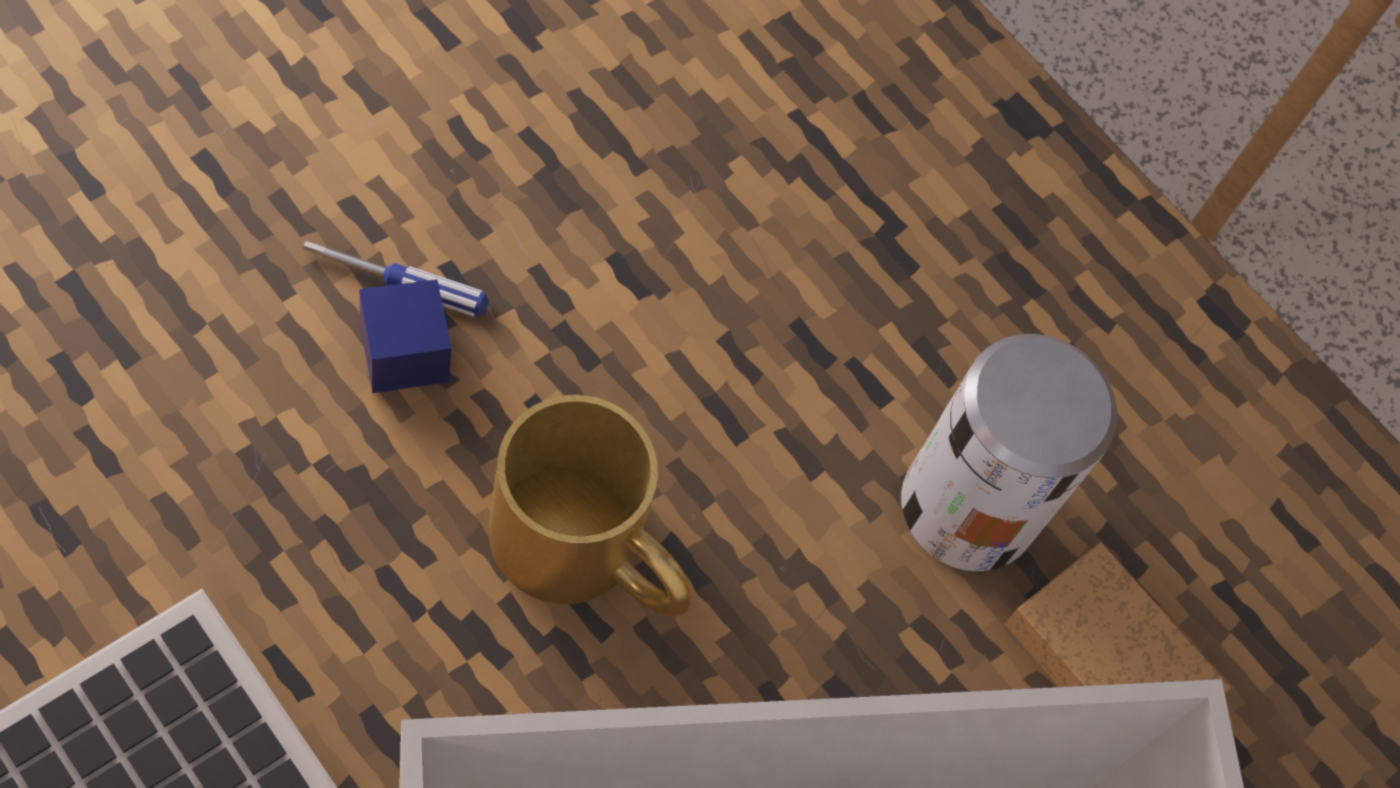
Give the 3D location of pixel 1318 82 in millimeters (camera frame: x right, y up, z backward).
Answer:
(536, 270, -1733)

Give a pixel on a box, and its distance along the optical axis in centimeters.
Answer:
[1104, 630], 90.1 centimeters

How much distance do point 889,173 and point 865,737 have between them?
36.5 cm

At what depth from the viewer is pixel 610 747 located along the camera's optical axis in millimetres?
723

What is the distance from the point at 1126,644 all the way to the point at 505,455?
29.4 cm

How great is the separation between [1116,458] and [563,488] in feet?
0.881

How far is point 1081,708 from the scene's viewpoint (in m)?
0.733

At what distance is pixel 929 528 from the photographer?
909 mm

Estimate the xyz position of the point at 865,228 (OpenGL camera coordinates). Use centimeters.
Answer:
(8.3, 8.3, -100.0)

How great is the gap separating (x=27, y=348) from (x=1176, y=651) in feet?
1.767

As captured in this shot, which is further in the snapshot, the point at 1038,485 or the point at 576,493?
the point at 576,493

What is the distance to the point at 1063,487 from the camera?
83.9cm

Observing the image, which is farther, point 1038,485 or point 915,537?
point 915,537

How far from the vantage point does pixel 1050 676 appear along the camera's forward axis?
91.2 cm

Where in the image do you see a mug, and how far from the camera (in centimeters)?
(580, 492), 91.4 centimeters

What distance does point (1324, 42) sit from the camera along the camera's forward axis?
1.703m

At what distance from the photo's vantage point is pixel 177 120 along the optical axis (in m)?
0.971

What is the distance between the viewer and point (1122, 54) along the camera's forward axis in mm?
2071

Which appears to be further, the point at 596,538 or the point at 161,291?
the point at 161,291
